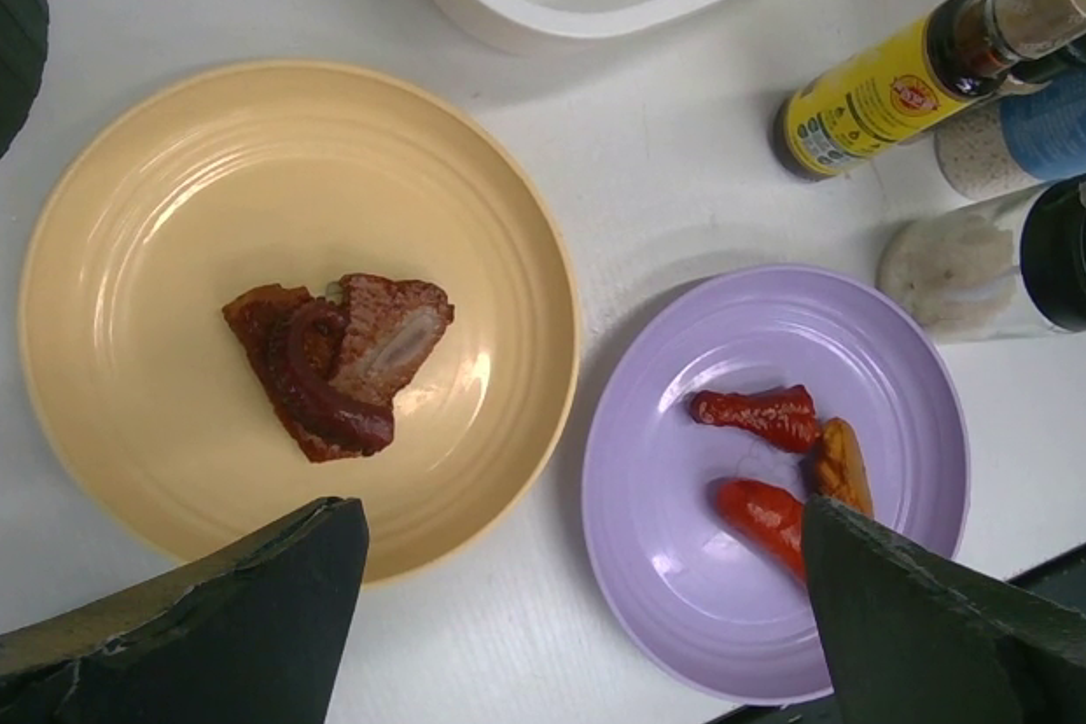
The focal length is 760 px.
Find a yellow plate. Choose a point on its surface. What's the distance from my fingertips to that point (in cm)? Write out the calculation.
Where the fingertips would meet: at (579, 516), depth: about 14.9 cm
Yellow plate: at (291, 174), depth: about 29.7 cm
Ahead = object depth - fingertip depth = 29.7 - 14.9 = 14.8 cm
Right of the fingertips: about -11.5 cm
Down from the fingertips: about -11.6 cm
Total distance = sqrt(ahead^2 + right^2 + down^2) = sqrt(14.8^2 + (-11.5)^2 + (-11.6)^2) = 22.0 cm
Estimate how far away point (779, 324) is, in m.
0.356
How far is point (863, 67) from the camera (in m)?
0.298
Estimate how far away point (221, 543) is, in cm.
28.6
